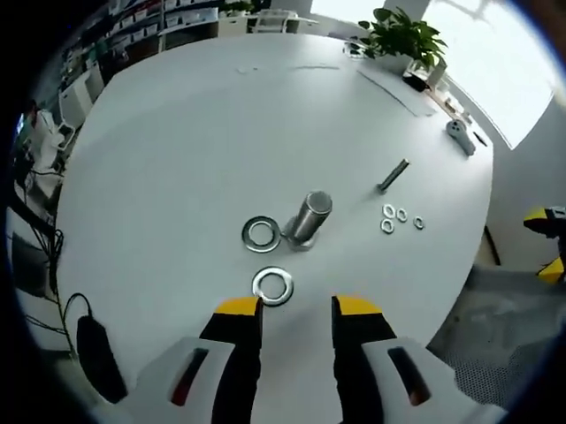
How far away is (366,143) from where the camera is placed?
0.870 ft

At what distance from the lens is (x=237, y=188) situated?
19.2 centimetres

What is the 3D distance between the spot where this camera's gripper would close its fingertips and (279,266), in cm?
4.2

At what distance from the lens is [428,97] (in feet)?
1.88

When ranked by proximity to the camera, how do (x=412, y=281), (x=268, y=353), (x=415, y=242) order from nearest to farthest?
(x=268, y=353)
(x=412, y=281)
(x=415, y=242)

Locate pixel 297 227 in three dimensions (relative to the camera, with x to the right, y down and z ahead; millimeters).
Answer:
(3, 11, 150)

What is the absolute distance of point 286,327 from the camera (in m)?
0.14

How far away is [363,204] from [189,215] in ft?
0.64

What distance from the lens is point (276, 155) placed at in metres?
0.22

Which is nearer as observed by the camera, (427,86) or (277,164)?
(277,164)

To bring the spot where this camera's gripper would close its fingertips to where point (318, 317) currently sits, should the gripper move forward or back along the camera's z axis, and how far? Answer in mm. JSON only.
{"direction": "forward", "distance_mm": 26}

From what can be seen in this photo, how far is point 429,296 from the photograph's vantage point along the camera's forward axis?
17.3 cm

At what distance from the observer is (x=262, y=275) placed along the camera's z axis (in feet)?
0.52

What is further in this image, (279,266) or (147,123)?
(147,123)

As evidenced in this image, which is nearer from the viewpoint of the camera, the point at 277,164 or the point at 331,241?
the point at 331,241

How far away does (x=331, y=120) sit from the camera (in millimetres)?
275

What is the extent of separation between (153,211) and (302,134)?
0.702 ft

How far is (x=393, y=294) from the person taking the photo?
16.9cm

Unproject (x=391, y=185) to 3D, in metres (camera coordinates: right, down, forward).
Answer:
(0.137, -0.041, 0.236)

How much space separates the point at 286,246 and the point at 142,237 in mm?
154

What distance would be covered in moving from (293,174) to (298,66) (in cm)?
37.7

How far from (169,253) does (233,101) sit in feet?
0.84

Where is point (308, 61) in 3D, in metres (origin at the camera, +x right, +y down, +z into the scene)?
(0.042, -0.448, 0.412)

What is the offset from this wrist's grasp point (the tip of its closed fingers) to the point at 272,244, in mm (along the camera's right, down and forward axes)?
(-17, -22, 49)

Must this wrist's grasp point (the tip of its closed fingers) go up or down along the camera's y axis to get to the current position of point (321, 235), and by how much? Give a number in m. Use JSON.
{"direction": "up", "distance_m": 0.029}

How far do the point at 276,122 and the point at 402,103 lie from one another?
1.354ft

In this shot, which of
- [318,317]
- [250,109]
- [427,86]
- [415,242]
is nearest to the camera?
[318,317]
